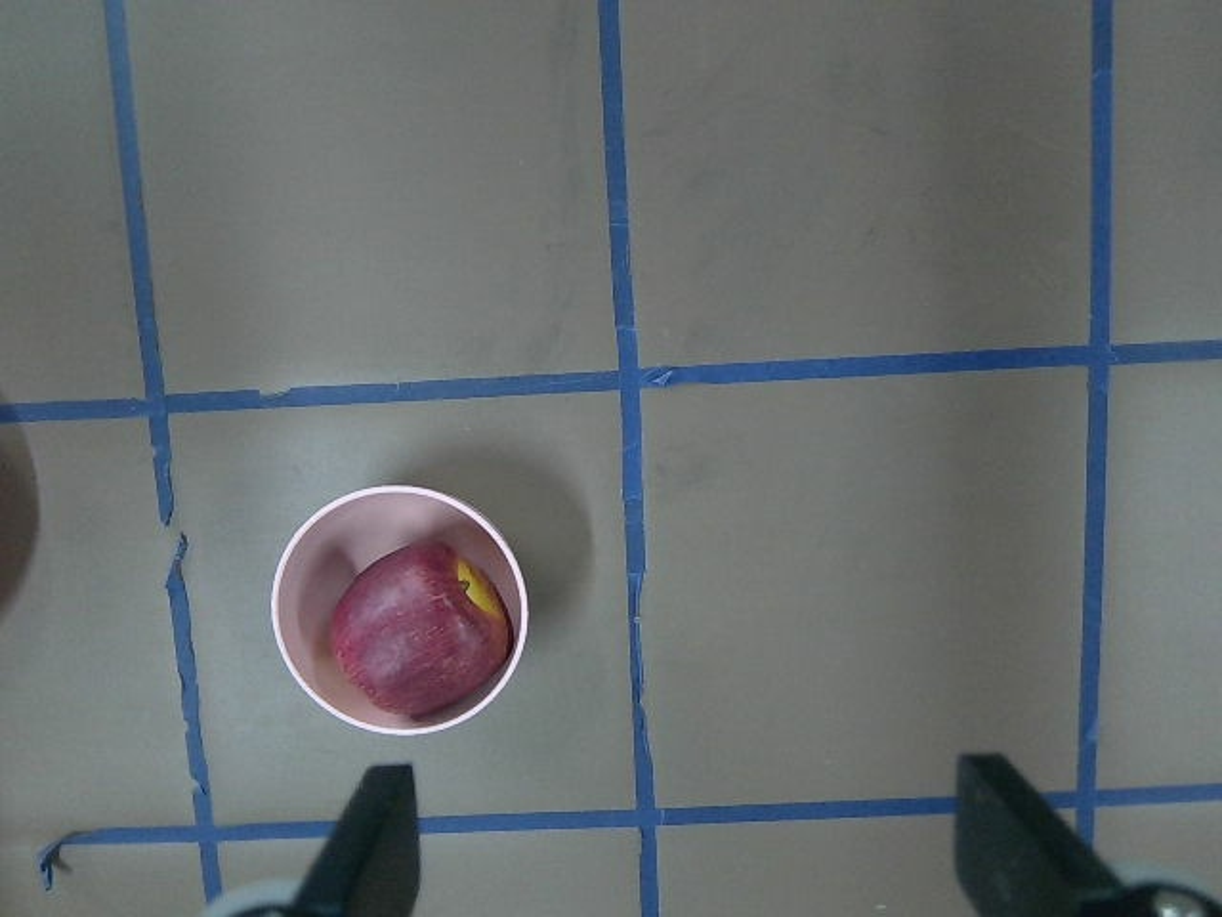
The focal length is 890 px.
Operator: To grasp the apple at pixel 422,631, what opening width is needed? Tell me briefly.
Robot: 76 millimetres wide.
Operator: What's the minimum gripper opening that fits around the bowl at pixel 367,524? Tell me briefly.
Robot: Somewhere near 119 millimetres.
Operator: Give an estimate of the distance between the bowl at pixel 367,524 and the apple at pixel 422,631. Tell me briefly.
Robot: Approximately 78 millimetres.
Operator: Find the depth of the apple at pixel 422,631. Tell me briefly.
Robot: Maybe 400 millimetres.
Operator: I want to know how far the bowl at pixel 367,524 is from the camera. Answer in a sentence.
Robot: The depth is 451 millimetres.
